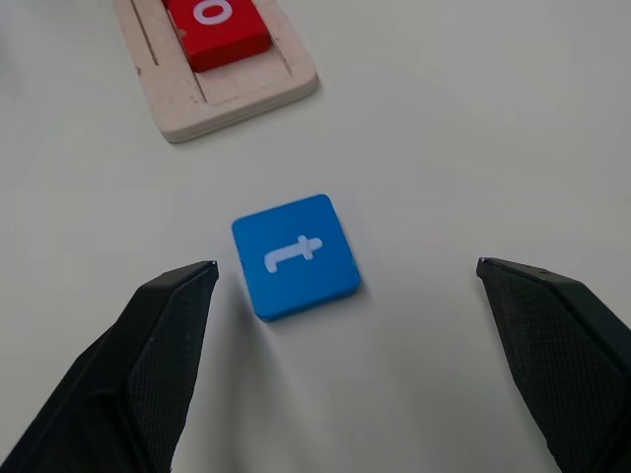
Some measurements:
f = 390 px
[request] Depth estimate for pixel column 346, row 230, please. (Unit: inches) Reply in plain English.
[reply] From where the picture was taken, pixel column 346, row 230 is about 5.0 inches away.
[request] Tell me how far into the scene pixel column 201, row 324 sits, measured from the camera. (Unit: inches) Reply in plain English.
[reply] Pixel column 201, row 324 lies at roughly 3.6 inches from the camera.
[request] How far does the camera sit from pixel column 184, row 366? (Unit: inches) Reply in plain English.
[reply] The distance between the camera and pixel column 184, row 366 comes out to 3.1 inches.
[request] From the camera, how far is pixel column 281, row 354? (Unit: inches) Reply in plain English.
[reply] The distance between the camera and pixel column 281, row 354 comes out to 4.5 inches.
